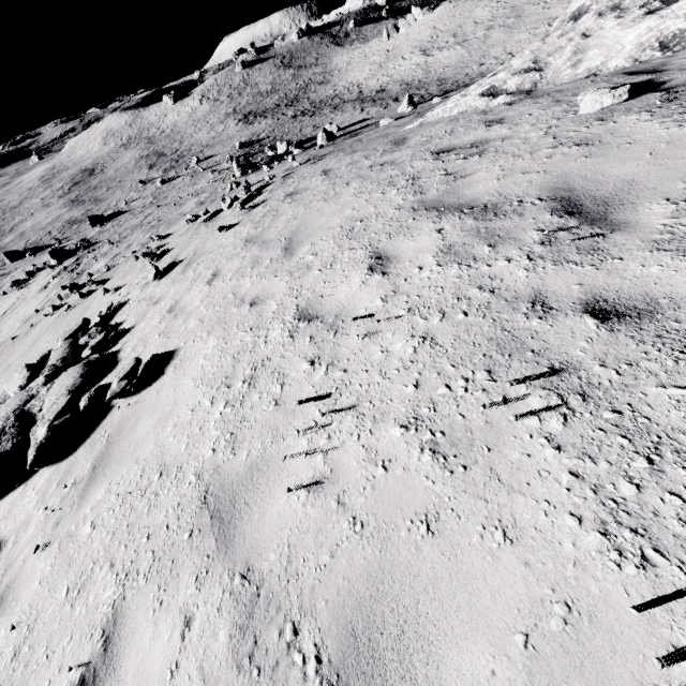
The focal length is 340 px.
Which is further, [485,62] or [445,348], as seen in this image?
[485,62]

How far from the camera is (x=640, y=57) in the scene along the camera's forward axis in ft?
18.2

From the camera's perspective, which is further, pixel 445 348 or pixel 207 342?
pixel 207 342

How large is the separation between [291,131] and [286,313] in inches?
2031

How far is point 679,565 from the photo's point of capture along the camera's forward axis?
53.1 inches

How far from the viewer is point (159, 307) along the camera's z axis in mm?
7602

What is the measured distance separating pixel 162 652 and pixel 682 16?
10022mm

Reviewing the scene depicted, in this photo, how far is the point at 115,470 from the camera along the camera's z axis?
396 cm

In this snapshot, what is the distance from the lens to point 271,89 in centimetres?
7800

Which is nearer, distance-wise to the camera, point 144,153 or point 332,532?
point 332,532

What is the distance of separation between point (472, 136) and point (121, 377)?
6855mm

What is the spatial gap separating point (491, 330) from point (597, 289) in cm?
75

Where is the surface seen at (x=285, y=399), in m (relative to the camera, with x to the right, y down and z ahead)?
(-0.54, 0.53, 3.21)

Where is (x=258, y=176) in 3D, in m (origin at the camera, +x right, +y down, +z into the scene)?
(-5.03, -9.95, 20.48)

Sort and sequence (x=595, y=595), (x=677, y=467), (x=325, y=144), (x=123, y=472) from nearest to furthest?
(x=595, y=595), (x=677, y=467), (x=123, y=472), (x=325, y=144)

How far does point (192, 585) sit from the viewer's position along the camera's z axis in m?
2.38

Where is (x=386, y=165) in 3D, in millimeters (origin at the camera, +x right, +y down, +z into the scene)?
(857, -3501, 6770)

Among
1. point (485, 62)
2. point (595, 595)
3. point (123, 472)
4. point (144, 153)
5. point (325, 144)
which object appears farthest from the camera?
point (144, 153)

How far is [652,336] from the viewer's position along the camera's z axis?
2.03 meters

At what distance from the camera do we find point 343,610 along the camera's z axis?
180 centimetres

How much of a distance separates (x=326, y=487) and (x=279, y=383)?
1341 millimetres

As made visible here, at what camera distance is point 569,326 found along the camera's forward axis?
232 centimetres

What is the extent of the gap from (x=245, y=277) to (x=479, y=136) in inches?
181
